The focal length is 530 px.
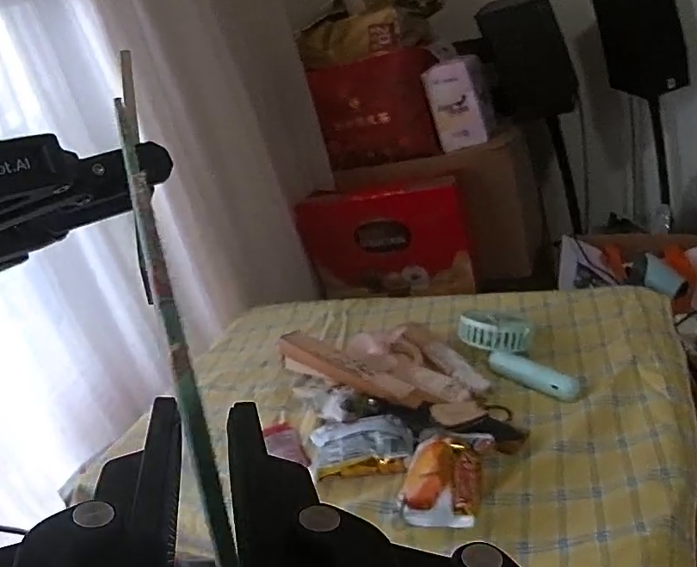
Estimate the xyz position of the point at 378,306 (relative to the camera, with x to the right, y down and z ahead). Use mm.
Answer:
(41, 31, 723)

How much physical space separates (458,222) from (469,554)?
88.6cm

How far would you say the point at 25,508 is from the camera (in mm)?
677

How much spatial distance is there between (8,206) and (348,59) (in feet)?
3.102

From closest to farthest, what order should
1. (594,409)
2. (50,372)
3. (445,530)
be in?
(445,530) → (594,409) → (50,372)

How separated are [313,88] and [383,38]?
18.4 cm

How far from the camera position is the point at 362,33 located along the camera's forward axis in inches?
36.90

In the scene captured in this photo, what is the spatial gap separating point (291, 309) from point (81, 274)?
328 millimetres

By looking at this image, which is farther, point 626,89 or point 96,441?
point 626,89

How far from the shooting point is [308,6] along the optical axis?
1.110 metres

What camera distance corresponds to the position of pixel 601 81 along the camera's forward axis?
1.107m

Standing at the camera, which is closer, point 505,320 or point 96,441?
point 505,320

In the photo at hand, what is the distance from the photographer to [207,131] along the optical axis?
787 mm

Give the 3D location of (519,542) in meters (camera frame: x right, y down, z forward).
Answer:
(0.135, 0.183, 0.337)

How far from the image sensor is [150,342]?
0.820 m

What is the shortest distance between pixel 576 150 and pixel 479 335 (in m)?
0.915

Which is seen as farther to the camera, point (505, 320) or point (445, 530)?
point (505, 320)

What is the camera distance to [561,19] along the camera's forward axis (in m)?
1.067

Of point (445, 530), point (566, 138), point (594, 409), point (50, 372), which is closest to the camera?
point (445, 530)

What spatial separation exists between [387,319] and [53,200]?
0.561 m

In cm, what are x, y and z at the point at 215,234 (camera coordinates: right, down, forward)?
(-20.9, -7.8, 81.3)

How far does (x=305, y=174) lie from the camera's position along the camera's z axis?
3.463 ft

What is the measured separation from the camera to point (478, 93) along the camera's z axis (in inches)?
38.03
